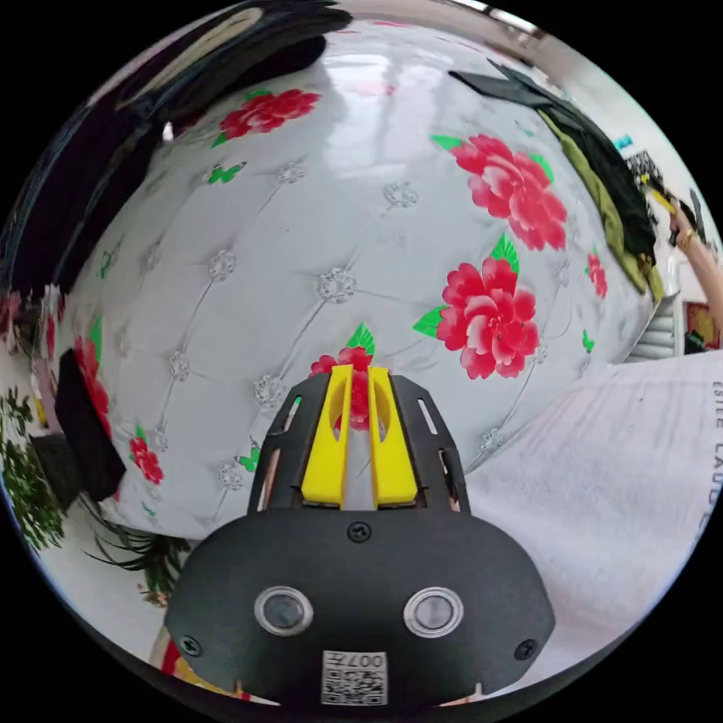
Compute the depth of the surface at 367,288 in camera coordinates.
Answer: 0.168 m.
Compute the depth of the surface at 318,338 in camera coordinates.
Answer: 0.173 m.
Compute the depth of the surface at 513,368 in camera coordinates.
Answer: 0.184 m.
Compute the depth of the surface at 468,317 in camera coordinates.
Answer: 0.176 m.
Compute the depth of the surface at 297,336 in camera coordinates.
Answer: 0.172 m.
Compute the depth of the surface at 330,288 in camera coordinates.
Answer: 0.167 m.
